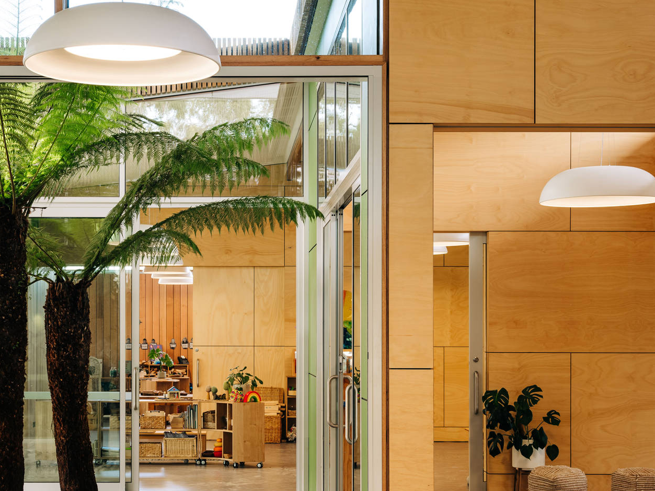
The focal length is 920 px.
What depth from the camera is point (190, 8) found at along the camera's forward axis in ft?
12.3

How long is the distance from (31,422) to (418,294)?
4854mm

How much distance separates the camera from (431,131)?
3.64 metres

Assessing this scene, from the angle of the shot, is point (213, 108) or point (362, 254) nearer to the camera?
point (362, 254)

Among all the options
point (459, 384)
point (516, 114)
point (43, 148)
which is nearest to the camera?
point (516, 114)

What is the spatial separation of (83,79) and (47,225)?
4.71 meters

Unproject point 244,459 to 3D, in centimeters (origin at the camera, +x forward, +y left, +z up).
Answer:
(898, 82, -213)

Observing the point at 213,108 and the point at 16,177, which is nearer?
the point at 16,177

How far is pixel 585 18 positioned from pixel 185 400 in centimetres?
661

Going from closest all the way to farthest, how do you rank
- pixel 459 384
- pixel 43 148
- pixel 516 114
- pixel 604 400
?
pixel 516 114 < pixel 43 148 < pixel 604 400 < pixel 459 384

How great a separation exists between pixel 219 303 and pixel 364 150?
7279mm

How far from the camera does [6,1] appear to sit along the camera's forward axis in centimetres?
362

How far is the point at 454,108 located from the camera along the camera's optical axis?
3.66 m

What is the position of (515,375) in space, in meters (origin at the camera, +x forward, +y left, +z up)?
(7.28, -1.45, -1.02)

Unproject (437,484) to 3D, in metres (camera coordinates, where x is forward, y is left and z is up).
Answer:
(7.85, -0.93, -2.04)

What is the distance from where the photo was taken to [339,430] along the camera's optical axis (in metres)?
5.72

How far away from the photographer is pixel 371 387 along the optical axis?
3.58 meters

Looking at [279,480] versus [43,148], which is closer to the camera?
[43,148]

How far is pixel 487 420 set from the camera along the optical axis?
7.22 metres

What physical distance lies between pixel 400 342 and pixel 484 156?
13.2 feet

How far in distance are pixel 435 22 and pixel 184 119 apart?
14.3 ft

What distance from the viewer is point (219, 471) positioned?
28.6 ft

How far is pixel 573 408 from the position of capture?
7293 mm
